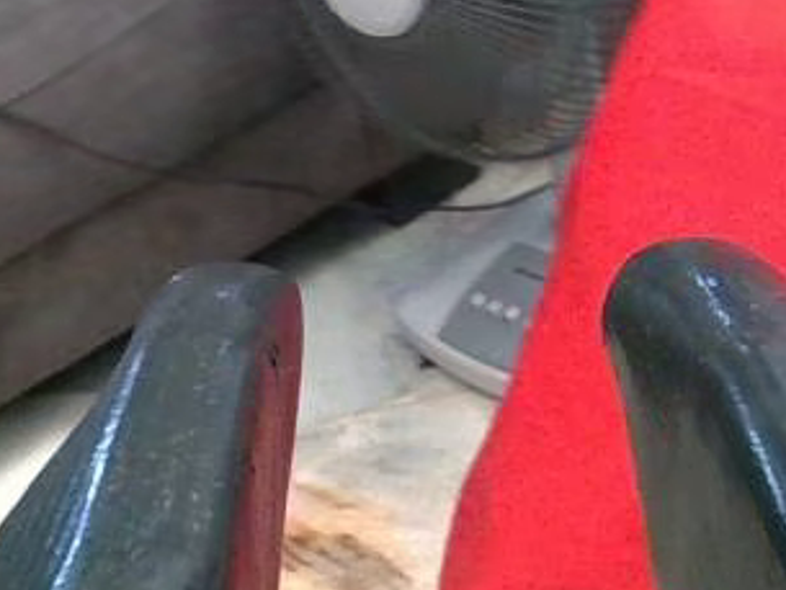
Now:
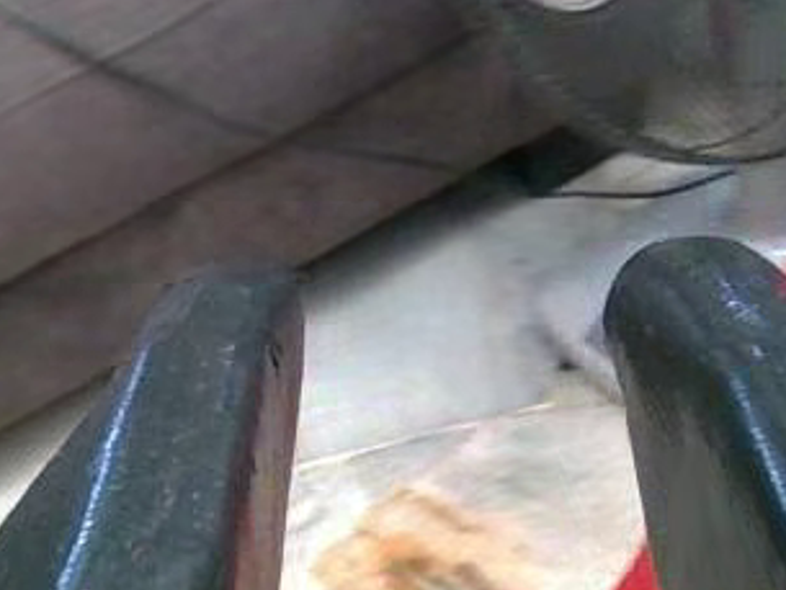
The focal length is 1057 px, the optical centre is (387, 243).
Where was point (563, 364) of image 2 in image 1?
[423, 363]
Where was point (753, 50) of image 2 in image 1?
[531, 58]
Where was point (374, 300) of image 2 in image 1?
hidden
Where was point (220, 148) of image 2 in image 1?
[104, 184]
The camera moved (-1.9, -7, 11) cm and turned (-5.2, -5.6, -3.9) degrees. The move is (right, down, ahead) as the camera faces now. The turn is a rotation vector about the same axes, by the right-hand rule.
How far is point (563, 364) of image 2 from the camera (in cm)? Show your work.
In image 1: (423, 363)
Lens distortion: small
Without the rotation = (423, 363) rotated by (5.2, 5.6, 3.9) degrees = (522, 273)
Shift in y = 273 - 364 = -91 px
Pixels from centre = 273 - 243 = 30 px
Depth = (focal length * move down - pixels from centre * move ahead) / shift = (1057 * (-7) - 30 * 11) / (-91) = (-7399 - 330) / (-91) = -7729 / (-91) = 84.9 cm
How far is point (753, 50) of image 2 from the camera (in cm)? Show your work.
In image 1: (531, 58)
Lens distortion: small
Without the rotation = (531, 58) rotated by (5.2, 5.6, 3.9) degrees = (658, -33)
Shift in x = 658 - 753 = -95 px
Pixels from centre = 658 - 387 = 271 px
Depth = (focal length * move right - pixels from centre * move ahead) / shift = (1057 * (-1.9) - 271 * 11) / (-95) = (-2008.3 - 2981) / (-95) = -4989.3 / (-95) = 52.5 cm
